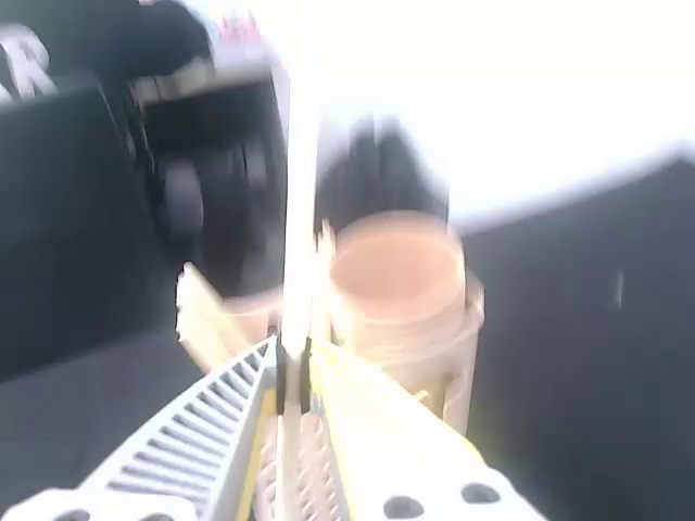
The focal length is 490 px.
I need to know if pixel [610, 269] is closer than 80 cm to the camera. yep
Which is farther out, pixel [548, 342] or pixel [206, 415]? Pixel [548, 342] is further away.
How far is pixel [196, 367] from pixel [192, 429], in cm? It's about 40.4 cm.
